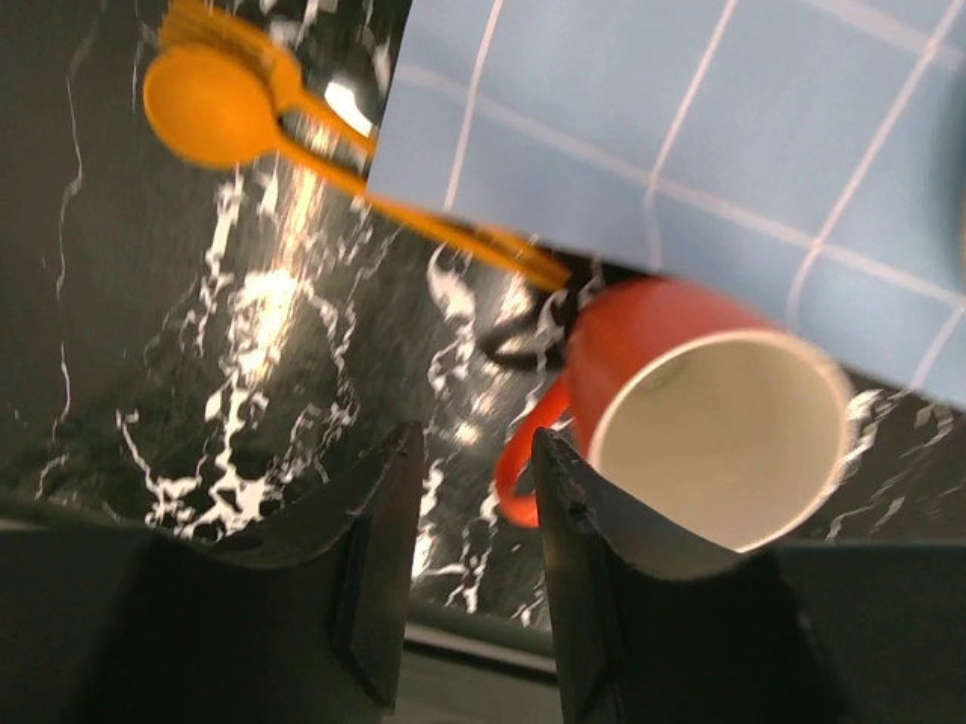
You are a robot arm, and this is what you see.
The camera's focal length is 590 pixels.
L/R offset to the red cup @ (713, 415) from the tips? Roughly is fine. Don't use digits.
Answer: eighty-six millimetres to the right
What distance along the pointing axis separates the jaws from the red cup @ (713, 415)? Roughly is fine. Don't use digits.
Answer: forty-six millimetres
